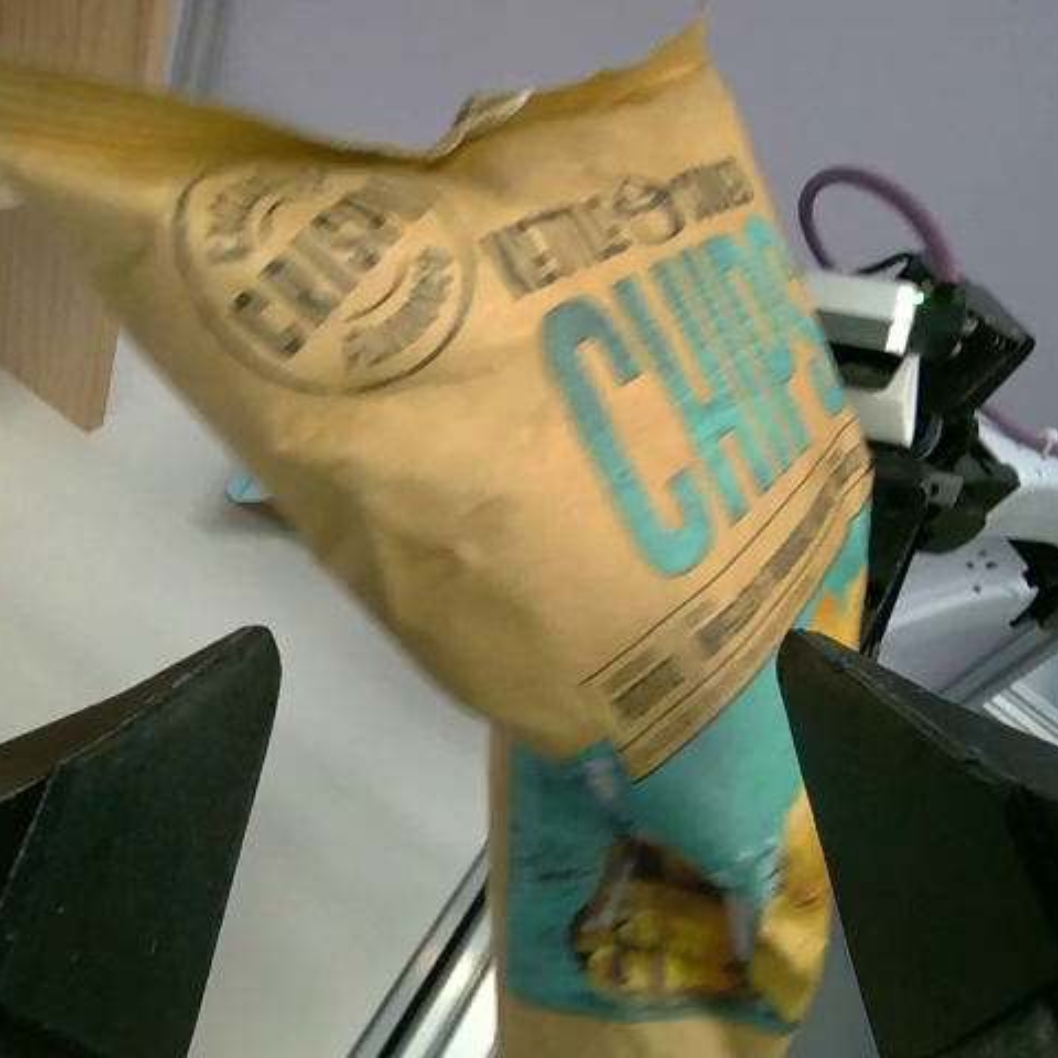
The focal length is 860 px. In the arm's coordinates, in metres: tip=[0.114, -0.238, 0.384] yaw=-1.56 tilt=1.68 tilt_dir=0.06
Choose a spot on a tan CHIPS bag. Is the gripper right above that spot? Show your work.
Tan CHIPS bag: at (514, 362)
Going straight down, the gripper lands at: (534, 648)
Gap right in the picture ≈ -0.020 m
Gap up in the picture ≈ 0.033 m
Picture right, in the arm's axes = (cos(yaw), sin(yaw)) = (cos(-1.56), sin(-1.56)) = (0.011, -1.000)
Picture up, in the arm's axes = (-sin(yaw), cos(yaw)) = (1.000, 0.011)
Move = gap right × picture right + gap up × picture up = -0.020 × (0.011, -1.000) + 0.033 × (1.000, 0.011) = (0.033, 0.020) m
Target = tip + move = (0.114, -0.238) + (0.033, 0.020) = (0.147, -0.218) m
Length of the move = √(0.033² + 0.020²) = 0.039 m
Lined up (within 0.02 m)? 0.039 ≥ 0.02, so no
